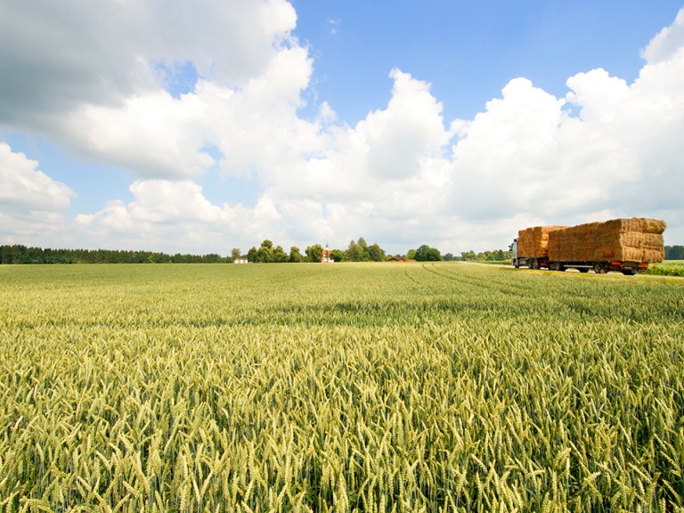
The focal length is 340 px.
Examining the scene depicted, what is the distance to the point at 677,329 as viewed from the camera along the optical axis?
443 centimetres

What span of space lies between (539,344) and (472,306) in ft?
15.3

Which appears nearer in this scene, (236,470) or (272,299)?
(236,470)

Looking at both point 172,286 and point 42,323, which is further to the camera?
point 172,286

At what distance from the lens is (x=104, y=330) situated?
17.0 ft

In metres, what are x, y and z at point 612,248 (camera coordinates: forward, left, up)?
(23.11, -18.30, 0.51)

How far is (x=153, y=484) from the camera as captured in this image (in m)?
1.49

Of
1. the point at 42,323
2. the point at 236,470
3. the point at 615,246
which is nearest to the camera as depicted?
the point at 236,470

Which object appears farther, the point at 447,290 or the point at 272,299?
the point at 447,290

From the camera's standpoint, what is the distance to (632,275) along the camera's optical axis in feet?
76.5

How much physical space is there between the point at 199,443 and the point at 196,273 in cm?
3875

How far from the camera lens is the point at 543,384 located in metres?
2.28

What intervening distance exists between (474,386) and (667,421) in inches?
39.1

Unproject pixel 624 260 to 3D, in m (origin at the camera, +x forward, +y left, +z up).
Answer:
(22.70, -18.81, -0.27)

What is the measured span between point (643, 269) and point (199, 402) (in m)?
31.4

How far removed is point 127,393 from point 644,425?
3.31 m

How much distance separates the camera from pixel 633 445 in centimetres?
181

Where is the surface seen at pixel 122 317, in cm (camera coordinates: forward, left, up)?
(717, 461, -128)

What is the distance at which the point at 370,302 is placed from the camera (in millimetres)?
9398

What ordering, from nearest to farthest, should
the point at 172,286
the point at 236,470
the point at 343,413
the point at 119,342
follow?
the point at 236,470 → the point at 343,413 → the point at 119,342 → the point at 172,286

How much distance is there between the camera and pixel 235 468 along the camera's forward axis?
1425 millimetres

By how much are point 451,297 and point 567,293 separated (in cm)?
401

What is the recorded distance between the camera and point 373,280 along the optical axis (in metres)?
21.7
